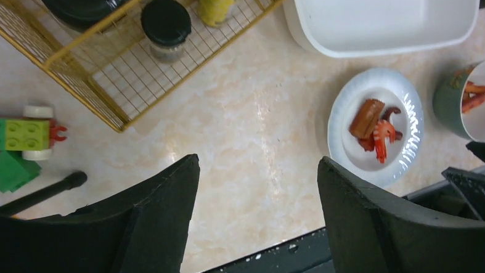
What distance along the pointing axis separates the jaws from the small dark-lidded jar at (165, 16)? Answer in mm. It's 134 mm.
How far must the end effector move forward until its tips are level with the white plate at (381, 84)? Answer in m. Around 0.269 m forward.
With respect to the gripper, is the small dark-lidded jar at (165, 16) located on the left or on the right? Left, that's it.
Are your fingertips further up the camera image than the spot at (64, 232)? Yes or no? Yes.
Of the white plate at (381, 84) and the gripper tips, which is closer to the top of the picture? The white plate at (381, 84) is closer to the top edge than the gripper tips.
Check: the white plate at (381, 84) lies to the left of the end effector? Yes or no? No.
